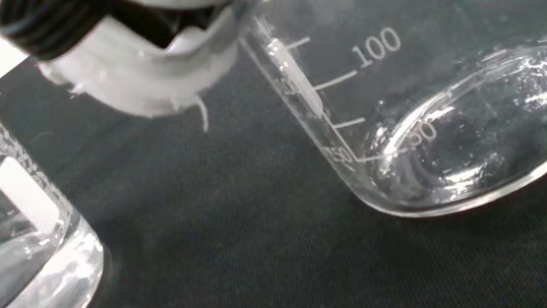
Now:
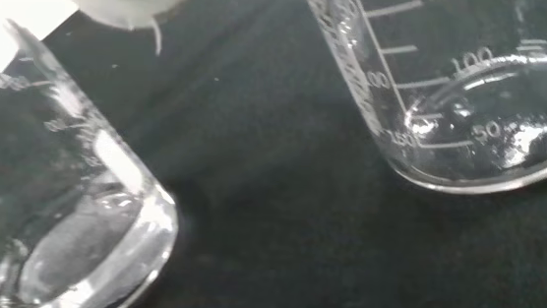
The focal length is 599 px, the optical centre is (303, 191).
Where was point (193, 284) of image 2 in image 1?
out of view
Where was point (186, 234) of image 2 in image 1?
[111, 281]
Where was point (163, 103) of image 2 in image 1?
[115, 135]
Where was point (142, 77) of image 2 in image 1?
[98, 108]
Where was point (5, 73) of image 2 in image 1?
out of view
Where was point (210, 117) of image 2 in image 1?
[160, 149]
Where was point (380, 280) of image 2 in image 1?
out of view
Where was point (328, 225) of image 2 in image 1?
[271, 272]
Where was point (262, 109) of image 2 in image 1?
[215, 140]
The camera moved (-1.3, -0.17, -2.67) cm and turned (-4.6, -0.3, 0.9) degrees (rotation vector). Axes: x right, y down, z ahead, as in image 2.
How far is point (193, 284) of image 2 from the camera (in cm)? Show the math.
Match in image 1: out of view, so can't triangulate
Depth ≈ 17.2 cm
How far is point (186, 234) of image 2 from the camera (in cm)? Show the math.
Match in image 1: (111, 281)
Lens distortion: small
Corrected for the turn = (111, 281) rotated by (4.6, 0.3, -0.9) degrees = (117, 235)
Disparity in x = 117 - 186 = -69 px
Pixels from centre = 117 - 303 = -186 px
Depth = (focal length × move right - pixels from centre × move ahead) / disparity = (599 × (-1.3) - (-186) × (-2.67)) / (-69) = (-778.7 - 496.62) / (-69) = -1275.32 / (-69) = 18.5 cm
